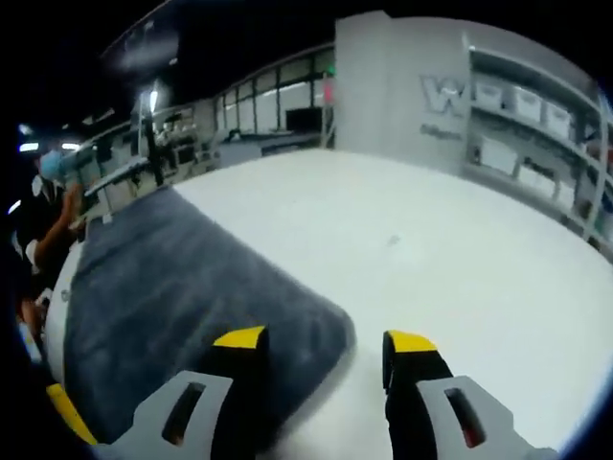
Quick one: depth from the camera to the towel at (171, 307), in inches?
about 6.0 inches
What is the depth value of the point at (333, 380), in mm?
about 110 millimetres
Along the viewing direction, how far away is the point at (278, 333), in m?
about 0.141 metres
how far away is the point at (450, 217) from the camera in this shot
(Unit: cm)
about 31.6 centimetres
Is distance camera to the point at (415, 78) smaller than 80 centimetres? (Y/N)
N
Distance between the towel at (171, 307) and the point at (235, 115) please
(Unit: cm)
about 610.7 centimetres
